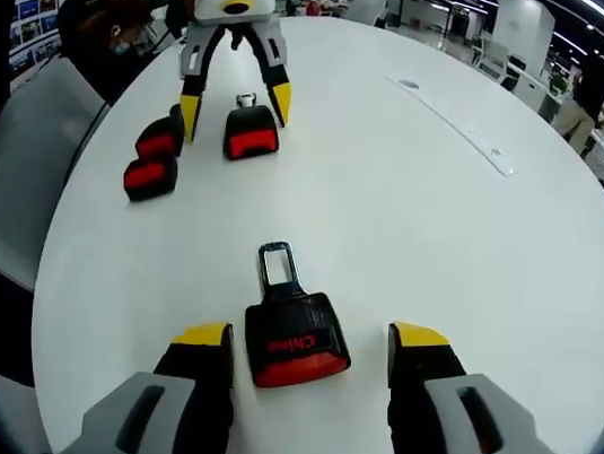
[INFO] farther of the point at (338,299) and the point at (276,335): The point at (338,299).
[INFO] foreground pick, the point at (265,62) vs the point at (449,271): The point at (449,271).
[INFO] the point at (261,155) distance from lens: 23.0 cm.
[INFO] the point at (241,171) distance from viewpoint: 21.7 cm.
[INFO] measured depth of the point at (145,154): 20.7 cm.
